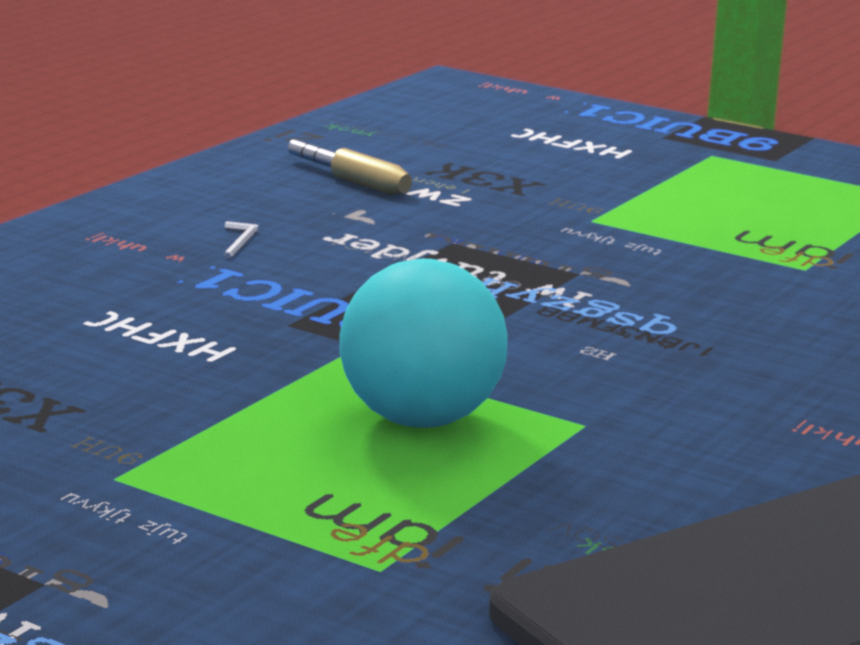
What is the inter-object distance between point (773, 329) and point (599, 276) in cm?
7.3

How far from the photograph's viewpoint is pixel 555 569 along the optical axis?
1.637 feet

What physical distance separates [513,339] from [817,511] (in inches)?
6.11

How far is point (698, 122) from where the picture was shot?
3.002 ft

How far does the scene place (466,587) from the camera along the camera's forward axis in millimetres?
506

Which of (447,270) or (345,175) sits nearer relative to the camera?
(447,270)

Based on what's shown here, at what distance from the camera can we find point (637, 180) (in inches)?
32.66

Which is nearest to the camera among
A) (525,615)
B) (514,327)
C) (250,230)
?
(525,615)

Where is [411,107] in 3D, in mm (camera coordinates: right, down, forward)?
(-8, -99, 921)

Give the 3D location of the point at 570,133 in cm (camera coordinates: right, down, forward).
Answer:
(6.3, -8.4, 89.0)

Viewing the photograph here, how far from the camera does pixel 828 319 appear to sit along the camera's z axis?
68.8 centimetres

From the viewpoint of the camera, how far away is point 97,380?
24.35 inches

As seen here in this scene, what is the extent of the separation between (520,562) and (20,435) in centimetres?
15.8

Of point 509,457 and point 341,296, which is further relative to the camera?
point 341,296

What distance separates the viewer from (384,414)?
583 mm

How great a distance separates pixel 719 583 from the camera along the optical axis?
49.5cm

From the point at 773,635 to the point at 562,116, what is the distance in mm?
475

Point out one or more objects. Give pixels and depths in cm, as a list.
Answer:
- plug [357, 167]: 80.3 cm
